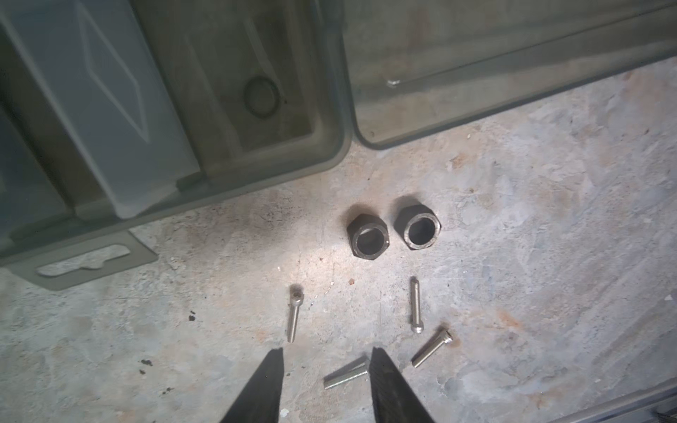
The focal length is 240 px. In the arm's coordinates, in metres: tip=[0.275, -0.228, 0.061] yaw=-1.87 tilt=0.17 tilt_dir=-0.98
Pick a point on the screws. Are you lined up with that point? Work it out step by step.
Screws: at (293, 315)
Going straight down, the gripper lands at: (318, 280)
Gap right in the image ≈ -0.016 m
Gap up in the image ≈ -0.023 m
Image right, in the arm's axes = (cos(yaw), sin(yaw)) = (cos(-1.87), sin(-1.87)) = (-0.295, -0.956)
Image up, in the arm's axes = (-sin(yaw), cos(yaw)) = (0.956, -0.295)
Move = gap right * image right + gap up * image up = -0.016 * (-0.295, -0.956) + (-0.023) * (0.956, -0.295) = (-0.017, 0.022) m
New position = tip + move = (0.275, -0.228) + (-0.017, 0.022) = (0.258, -0.206) m
Distance to move = sqrt((-0.017)^2 + 0.022^2) = 0.028 m
Lined up (within 0.02 m)? 0.028 >= 0.02, so no
